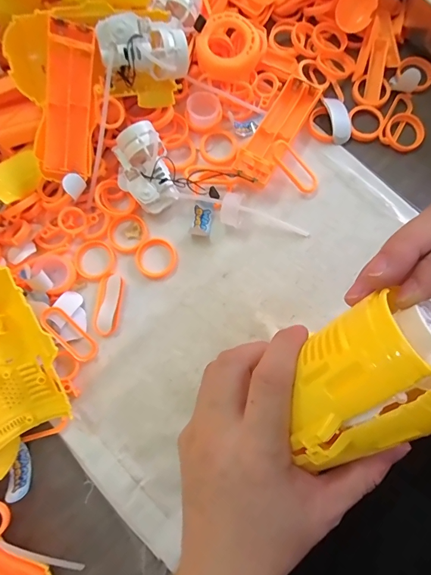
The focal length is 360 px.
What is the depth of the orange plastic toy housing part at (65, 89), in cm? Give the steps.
Edge pixels: (67, 21), (57, 181)
Real size: about 12.8 cm
Size in the image = sqrt((67 - 57)^2 + (181 - 21)^2) = 160 px
Depth = focal length * real size / size in the image = 360 * 12.8 / 160 = 28.8 cm
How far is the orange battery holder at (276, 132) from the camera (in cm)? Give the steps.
Edge pixels: (310, 84), (245, 177)
Real size: about 10.2 cm
Size in the image = sqrt((310 - 245)^2 + (177 - 84)^2) = 113 px
Depth = focal length * real size / size in the image = 360 * 10.2 / 113 = 32.5 cm
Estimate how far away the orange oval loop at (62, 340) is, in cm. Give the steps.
Edge pixels: (43, 311), (94, 358)
Real size: about 5.7 cm
Size in the image = sqrt((94 - 43)^2 + (358 - 311)^2) = 69 px
Depth = focal length * real size / size in the image = 360 * 5.7 / 69 = 29.7 cm
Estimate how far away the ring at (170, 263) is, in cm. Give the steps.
Edge pixels: (134, 258), (178, 258)
Real size: about 3.8 cm
Size in the image = 178 - 134 = 44 px
Depth = focal length * real size / size in the image = 360 * 3.8 / 44 = 31.1 cm
